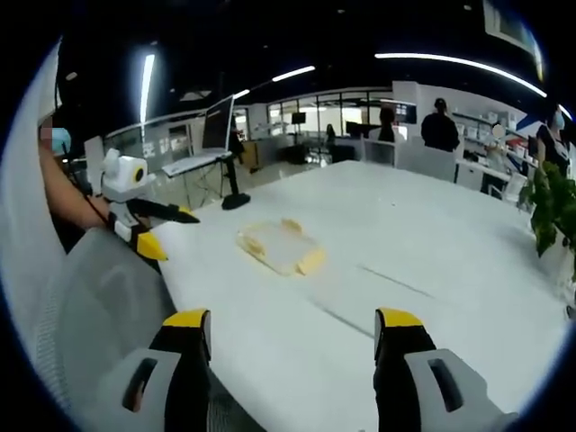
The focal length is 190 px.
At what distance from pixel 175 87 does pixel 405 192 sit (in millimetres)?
5559

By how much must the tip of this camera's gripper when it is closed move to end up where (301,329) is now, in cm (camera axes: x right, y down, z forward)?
(0.4, 8.0, 8.4)

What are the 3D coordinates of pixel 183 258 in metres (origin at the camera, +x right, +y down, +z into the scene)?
(-0.230, 0.079, 0.359)

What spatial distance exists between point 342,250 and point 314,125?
547.4 centimetres

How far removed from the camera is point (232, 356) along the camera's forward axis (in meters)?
0.178

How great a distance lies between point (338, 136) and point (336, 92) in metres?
1.444

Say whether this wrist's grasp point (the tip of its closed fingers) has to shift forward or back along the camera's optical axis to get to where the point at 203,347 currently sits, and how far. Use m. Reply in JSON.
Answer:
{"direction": "back", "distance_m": 0.057}

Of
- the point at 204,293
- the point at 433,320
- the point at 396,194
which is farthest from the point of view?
the point at 396,194

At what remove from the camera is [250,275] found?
1.016 feet

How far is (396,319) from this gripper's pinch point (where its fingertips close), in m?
0.065

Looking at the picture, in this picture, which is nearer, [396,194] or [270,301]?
[270,301]

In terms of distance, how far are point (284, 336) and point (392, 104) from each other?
3745 mm

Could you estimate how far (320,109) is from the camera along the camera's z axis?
4.810 meters

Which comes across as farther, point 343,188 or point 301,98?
point 301,98

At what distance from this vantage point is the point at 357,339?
0.619 ft

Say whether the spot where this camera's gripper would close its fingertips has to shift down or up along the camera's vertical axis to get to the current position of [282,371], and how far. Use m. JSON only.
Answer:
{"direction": "down", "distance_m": 0.108}

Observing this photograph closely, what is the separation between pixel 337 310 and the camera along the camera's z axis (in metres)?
0.234

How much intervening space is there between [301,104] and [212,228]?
5.678 metres

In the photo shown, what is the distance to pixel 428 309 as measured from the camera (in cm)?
20.1

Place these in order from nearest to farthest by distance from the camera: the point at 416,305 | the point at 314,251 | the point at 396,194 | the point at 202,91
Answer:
the point at 416,305, the point at 314,251, the point at 396,194, the point at 202,91

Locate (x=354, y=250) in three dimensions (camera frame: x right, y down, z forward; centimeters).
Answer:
(12.3, 5.5, 35.0)

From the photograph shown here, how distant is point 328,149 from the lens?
15.152 ft

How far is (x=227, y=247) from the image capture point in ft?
1.286

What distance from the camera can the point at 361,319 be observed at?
0.707 feet

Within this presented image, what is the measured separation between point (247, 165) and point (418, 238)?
5.281 meters

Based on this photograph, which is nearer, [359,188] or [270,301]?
[270,301]

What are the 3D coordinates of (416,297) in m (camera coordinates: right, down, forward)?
(0.191, 0.115, 0.227)
